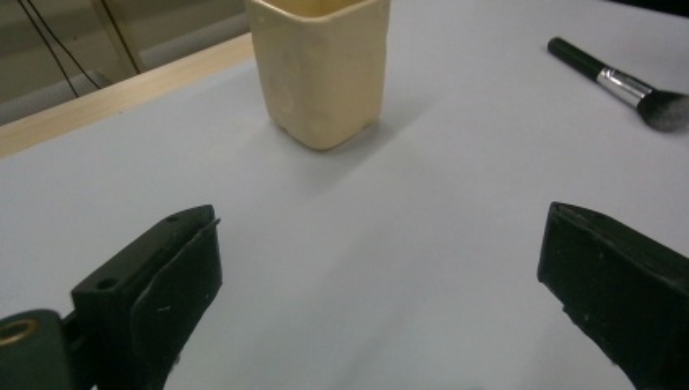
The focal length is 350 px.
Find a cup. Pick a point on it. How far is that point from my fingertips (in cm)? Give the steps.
Where the fingertips would meet: pixel (377, 215), depth ≈ 11.2 cm
Cup: pixel (319, 69), depth ≈ 22.8 cm
Ahead = object depth - fingertip depth = 22.8 - 11.2 = 11.6 cm
Right of the fingertips ≈ -2.7 cm
Down from the fingertips ≈ -8.8 cm
Straight-line distance = √(ahead² + right² + down²) = √(11.6² + (-2.7)² + (-8.8)²) = 14.8 cm
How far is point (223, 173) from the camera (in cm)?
27.5
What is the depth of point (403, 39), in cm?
42.4
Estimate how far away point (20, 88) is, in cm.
106.5
